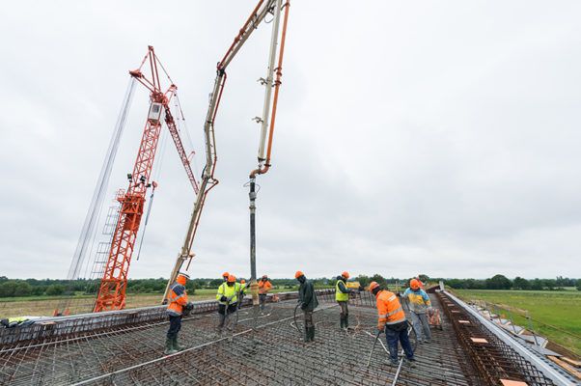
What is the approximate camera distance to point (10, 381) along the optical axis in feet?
17.2

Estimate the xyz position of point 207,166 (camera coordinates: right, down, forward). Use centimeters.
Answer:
(-485, -154, 1424)

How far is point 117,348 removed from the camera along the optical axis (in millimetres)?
7352

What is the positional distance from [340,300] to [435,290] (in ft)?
110

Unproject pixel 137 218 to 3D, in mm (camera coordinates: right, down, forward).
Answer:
(-14837, 2481, 23797)

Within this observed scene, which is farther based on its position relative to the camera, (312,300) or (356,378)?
(312,300)

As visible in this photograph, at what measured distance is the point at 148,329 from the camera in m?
10.0

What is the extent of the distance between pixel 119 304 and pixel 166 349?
21.9 meters

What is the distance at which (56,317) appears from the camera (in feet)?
27.9

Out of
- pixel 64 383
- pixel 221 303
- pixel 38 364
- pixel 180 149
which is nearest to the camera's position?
pixel 64 383

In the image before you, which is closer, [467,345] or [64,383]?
[64,383]

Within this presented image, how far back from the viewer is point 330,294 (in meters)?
25.2

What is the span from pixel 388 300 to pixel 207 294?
5784 cm

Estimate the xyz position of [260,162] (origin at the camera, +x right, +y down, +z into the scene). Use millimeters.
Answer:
(-901, -901, 7270)

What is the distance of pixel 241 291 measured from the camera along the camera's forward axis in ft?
31.8

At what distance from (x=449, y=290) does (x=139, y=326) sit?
3784cm

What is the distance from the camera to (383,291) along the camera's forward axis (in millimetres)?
6223

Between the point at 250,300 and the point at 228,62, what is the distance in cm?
1504

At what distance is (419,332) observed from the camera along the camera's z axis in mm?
7637

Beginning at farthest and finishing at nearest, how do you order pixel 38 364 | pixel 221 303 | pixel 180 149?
pixel 180 149 → pixel 221 303 → pixel 38 364

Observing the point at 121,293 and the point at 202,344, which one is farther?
the point at 121,293

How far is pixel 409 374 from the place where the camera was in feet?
17.8

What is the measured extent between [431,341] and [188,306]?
7.83 metres
